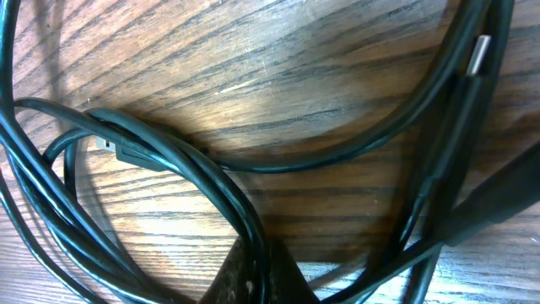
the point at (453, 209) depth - 3 in
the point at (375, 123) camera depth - 3 in
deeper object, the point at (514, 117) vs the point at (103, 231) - The point at (103, 231)
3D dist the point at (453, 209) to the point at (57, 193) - 6 in
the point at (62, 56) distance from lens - 4 in
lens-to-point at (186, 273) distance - 5 in
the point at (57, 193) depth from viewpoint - 5 in
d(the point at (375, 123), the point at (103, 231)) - 5 in
